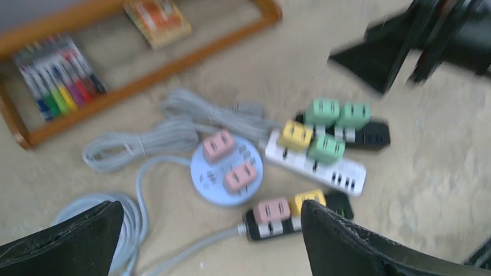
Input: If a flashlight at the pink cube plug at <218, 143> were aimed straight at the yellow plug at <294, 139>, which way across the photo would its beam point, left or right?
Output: right
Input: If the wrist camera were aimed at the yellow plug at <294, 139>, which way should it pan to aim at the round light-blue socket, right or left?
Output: left
